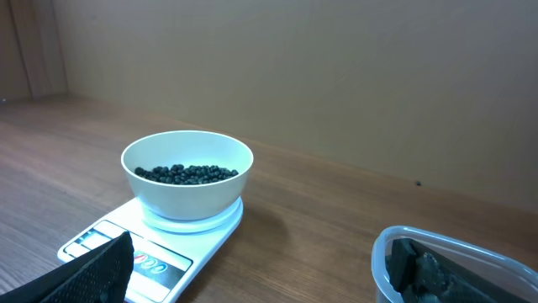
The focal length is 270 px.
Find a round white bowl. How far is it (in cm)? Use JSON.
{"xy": [187, 147], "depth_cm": 43.4}
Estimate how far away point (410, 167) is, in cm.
57.1
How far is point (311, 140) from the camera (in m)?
0.641
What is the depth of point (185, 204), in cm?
30.3
